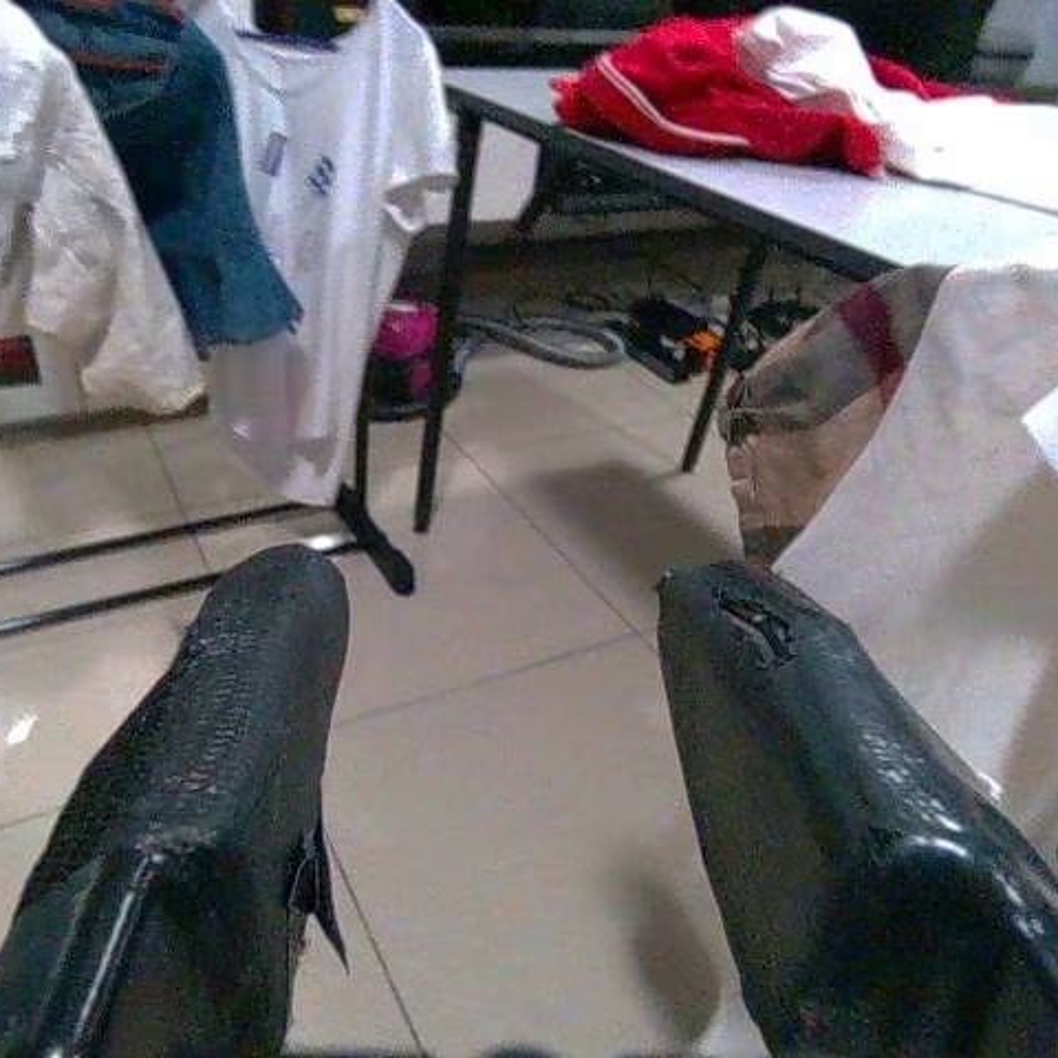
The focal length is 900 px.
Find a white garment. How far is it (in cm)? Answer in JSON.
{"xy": [347, 131], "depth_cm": 98.4}
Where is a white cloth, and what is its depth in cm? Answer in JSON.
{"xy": [1017, 153], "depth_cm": 80.7}
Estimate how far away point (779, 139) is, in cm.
77.0
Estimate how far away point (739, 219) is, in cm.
68.5
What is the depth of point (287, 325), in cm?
97.4
